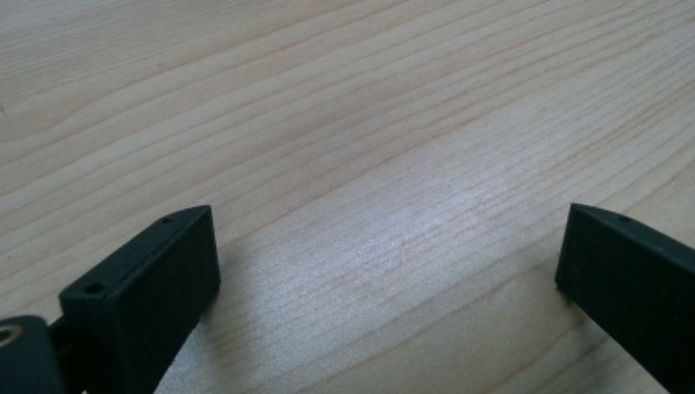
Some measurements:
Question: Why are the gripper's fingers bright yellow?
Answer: They aren't yellow; they're black.

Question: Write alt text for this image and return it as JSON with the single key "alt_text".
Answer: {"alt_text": "Two black gripper fingers held open over a bare, pale wood-grain surface"}

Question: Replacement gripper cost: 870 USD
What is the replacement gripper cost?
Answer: 870 USD

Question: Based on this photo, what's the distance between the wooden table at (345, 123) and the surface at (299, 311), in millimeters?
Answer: roughly 85 mm

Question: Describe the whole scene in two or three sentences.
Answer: The view looks down at a light wood-grain surface with fine diagonal lines and a soft patch of reflected light. Two black gripper fingers reach in from the lower left and lower right, with an open gap between them. Nothing is being held, and no other objects are on the surface.

